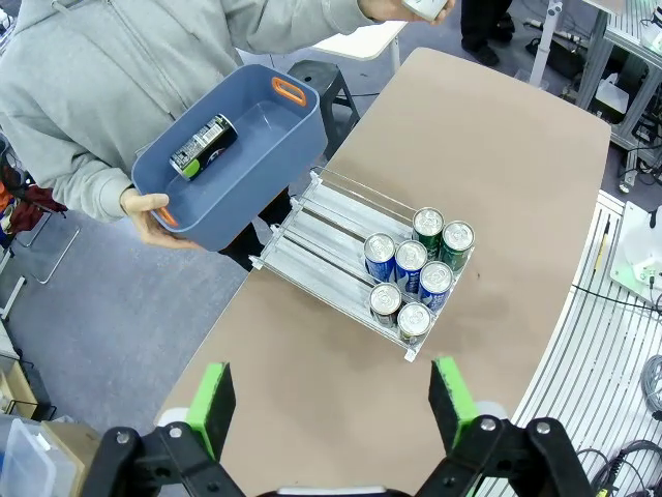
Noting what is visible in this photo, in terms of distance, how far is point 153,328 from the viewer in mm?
1741

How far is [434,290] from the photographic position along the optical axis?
1.803 ft

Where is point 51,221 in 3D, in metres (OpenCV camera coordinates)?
(-2.107, -0.222, 2.211)

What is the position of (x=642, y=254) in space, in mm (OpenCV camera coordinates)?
(749, 8, 675)

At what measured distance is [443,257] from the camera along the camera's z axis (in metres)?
0.622

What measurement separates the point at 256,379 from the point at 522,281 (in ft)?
1.824

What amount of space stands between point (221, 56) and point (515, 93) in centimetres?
71.9

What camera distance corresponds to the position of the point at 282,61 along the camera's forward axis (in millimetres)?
2291

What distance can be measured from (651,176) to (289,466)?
2265 millimetres

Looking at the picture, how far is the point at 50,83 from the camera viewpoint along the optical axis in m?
0.422

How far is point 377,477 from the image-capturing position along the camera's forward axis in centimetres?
57.9

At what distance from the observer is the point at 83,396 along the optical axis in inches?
65.00

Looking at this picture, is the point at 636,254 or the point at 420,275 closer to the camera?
the point at 420,275

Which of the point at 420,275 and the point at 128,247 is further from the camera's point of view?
the point at 128,247

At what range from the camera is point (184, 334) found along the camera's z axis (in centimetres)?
170.1

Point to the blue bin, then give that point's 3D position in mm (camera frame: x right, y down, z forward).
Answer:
(264, 109), at (-128, -263, 652)

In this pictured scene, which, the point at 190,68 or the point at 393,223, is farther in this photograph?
the point at 393,223

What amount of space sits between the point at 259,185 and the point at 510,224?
50.8 cm
